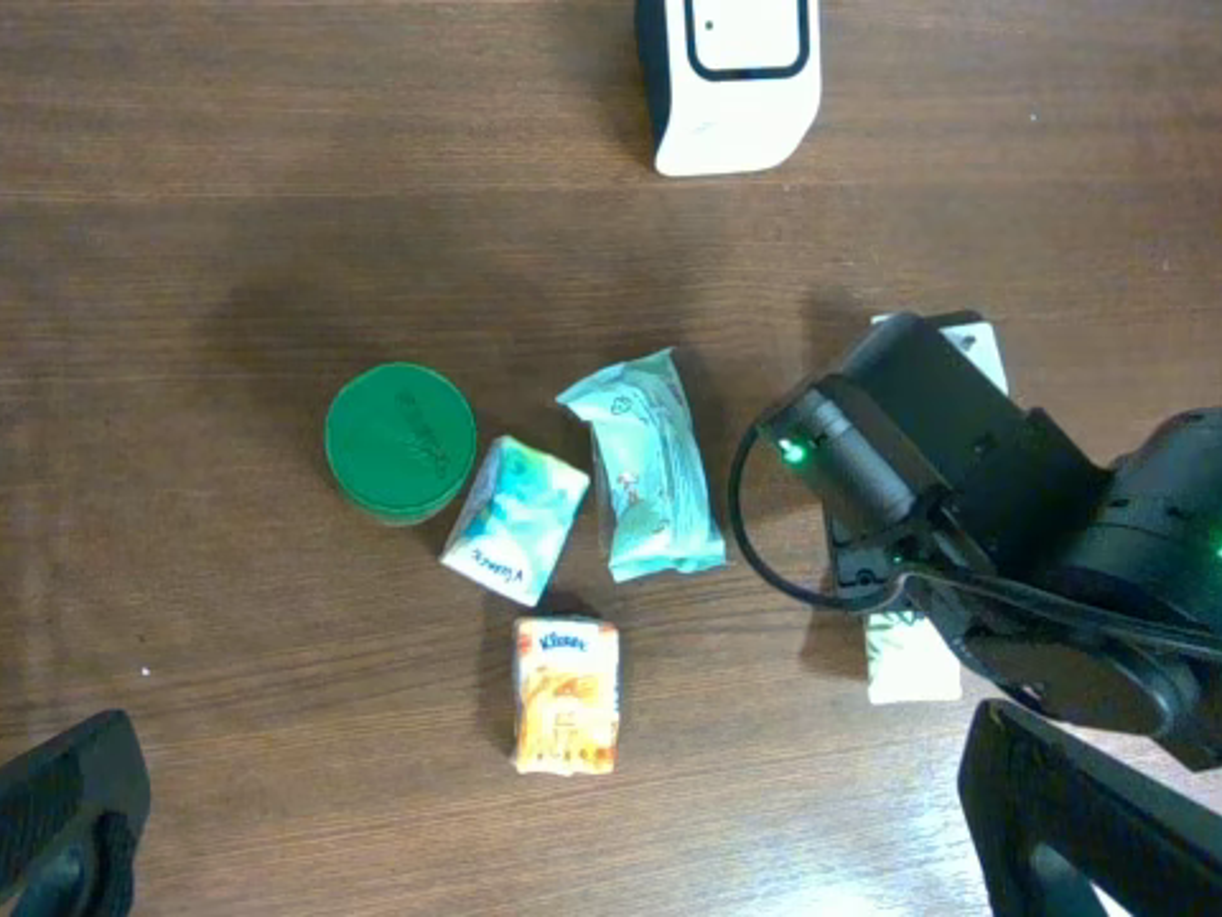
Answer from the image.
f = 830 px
Prompt: From this photo, how wide is the green screw lid located at (x=400, y=431)? Answer in cm.
Response: 6.6

Prompt: Could you estimate how far the green screw lid located at (x=400, y=431) is from the camera? Answer in cm.
Response: 36.2

Prompt: What's the range from the camera to the teal packet located at (x=627, y=398)? Answer in cm.
Response: 42.6

